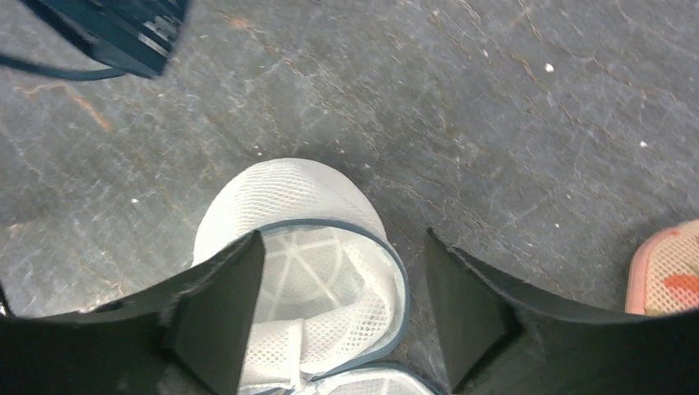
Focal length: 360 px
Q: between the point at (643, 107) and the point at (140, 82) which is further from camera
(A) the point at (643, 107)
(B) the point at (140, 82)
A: (B)
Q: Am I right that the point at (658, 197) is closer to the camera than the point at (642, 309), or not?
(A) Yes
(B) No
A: (B)
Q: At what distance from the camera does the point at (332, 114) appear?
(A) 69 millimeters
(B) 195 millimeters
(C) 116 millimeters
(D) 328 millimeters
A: (D)
